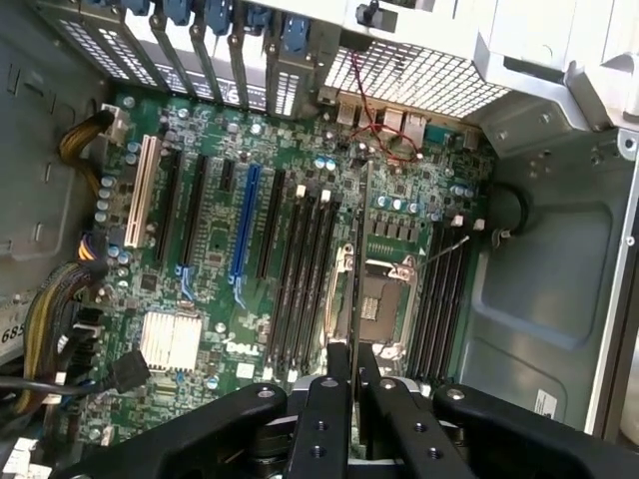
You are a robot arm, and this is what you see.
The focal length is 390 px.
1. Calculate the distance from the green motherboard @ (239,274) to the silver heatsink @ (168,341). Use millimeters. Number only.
77
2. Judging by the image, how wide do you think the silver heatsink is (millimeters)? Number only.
43
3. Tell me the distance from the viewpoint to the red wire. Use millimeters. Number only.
316
